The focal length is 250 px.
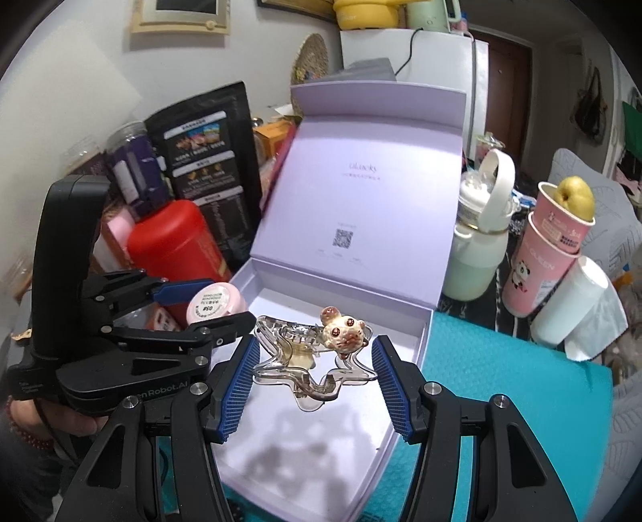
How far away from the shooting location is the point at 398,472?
164mm

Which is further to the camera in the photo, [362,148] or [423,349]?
[362,148]

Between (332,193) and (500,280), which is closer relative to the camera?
(332,193)

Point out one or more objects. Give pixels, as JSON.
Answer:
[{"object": "hair clip", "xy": [313, 357]}]

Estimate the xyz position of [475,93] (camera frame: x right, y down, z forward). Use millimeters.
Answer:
(515, -582, 511)

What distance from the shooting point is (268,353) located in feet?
0.38

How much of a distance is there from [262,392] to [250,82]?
650 mm

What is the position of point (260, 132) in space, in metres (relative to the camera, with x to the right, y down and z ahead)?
(-0.112, -0.287, 0.435)

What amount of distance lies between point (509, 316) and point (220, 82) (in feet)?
2.29

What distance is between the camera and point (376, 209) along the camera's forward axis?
250mm

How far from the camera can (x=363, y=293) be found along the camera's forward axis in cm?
24.7

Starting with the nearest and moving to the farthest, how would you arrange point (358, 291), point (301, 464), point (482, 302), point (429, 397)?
1. point (429, 397)
2. point (301, 464)
3. point (358, 291)
4. point (482, 302)

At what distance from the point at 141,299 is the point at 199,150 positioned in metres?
0.20

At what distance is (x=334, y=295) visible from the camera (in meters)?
0.27

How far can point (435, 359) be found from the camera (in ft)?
0.78

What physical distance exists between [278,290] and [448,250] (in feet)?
0.70

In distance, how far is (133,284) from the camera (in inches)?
5.97

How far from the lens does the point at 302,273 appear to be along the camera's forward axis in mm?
273
